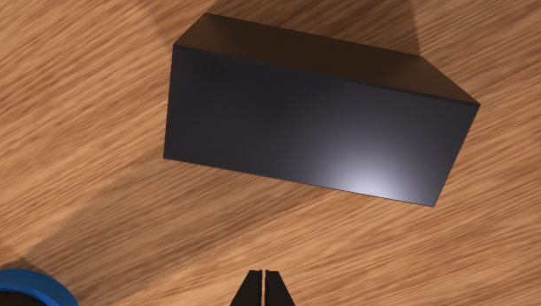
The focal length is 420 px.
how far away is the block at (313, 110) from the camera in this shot ~19.0 centimeters.
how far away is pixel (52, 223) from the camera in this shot ~33.3 centimeters.
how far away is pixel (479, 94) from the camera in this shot ~27.9 centimeters.
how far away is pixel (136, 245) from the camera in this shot ~34.1 centimeters.
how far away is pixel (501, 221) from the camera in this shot ~32.4 centimeters.
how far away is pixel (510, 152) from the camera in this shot ~29.7 centimeters.
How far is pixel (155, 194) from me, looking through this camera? ~31.8 centimeters.
